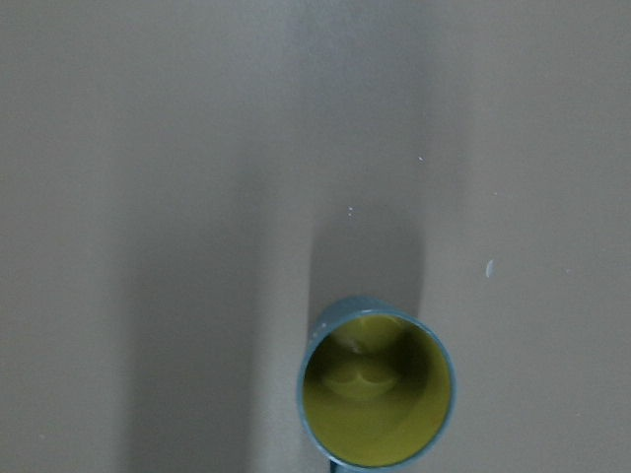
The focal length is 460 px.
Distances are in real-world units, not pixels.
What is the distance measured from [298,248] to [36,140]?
20.9 cm

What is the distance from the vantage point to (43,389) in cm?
33.2

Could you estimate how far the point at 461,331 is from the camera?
33.5 centimetres

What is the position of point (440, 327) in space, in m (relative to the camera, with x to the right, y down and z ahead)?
(0.091, 0.068, 0.336)

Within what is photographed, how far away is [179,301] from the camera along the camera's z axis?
0.334m

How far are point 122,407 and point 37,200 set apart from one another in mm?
164

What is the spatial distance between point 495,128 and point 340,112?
4.53 inches

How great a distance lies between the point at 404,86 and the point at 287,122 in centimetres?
9.1

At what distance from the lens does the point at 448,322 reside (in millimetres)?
336

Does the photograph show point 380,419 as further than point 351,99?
No

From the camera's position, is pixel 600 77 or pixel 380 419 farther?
pixel 600 77

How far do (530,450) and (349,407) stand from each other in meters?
0.141

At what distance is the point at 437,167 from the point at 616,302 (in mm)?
166

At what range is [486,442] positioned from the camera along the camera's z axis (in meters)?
0.334

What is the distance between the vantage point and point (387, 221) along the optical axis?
13.23 inches

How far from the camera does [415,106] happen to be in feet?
1.106

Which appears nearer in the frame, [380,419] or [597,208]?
[380,419]

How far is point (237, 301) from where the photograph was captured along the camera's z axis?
1.098ft

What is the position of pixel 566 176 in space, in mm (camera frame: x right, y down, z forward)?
(185, -43, 337)

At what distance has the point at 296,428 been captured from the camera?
0.335m

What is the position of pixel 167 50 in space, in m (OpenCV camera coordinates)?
(-0.111, -0.136, 0.337)
